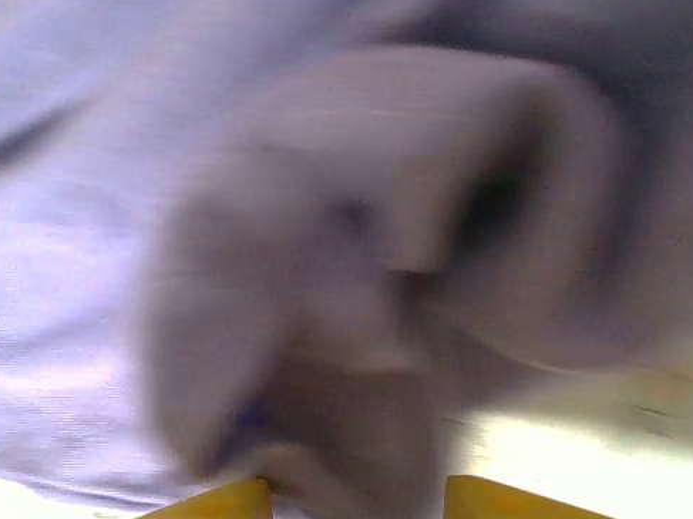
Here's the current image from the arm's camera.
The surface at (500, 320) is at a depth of 0.100 meters.
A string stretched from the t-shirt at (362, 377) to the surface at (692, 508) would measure 0.067 meters.
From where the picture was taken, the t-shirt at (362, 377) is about 0.107 meters away.
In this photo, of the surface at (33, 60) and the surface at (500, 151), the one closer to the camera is the surface at (500, 151).
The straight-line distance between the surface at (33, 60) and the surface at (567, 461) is 0.136 meters.
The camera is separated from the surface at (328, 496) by 0.110 meters.
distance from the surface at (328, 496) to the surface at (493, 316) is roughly 0.050 meters
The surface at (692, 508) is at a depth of 0.101 meters.
